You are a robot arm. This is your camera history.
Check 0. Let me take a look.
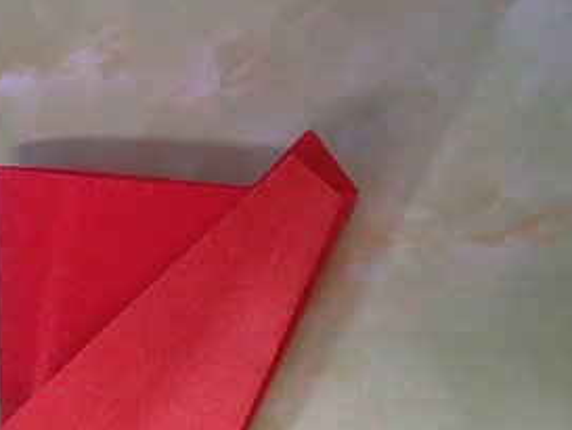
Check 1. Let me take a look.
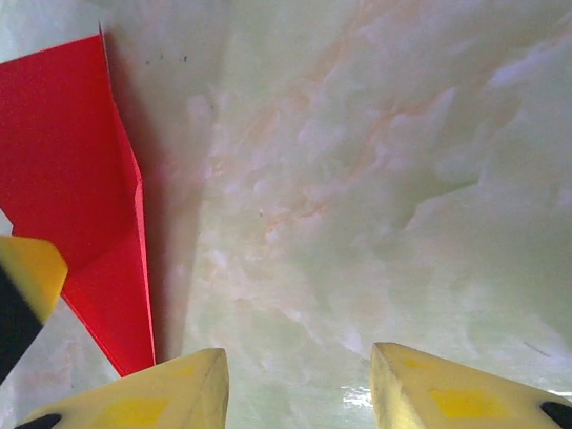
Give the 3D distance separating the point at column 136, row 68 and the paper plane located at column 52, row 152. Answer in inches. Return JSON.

{"value_in": 2.4}

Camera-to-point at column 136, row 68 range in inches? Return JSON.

{"value_in": 8.1}

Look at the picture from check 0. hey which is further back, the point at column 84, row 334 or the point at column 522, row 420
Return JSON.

{"value": "point at column 84, row 334"}

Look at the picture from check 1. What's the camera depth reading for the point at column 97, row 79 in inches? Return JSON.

{"value_in": 8.5}

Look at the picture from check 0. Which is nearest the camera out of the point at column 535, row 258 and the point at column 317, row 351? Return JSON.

{"value": "point at column 535, row 258"}

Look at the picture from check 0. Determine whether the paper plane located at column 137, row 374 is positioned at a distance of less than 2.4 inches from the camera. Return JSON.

{"value": false}

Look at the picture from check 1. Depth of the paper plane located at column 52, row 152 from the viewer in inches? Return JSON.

{"value_in": 8.3}

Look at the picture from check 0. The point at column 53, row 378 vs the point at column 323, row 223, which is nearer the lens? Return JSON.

{"value": "point at column 323, row 223"}

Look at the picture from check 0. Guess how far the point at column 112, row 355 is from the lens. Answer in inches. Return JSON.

{"value_in": 5.9}

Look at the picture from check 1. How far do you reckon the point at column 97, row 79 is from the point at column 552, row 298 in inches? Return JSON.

{"value_in": 8.8}

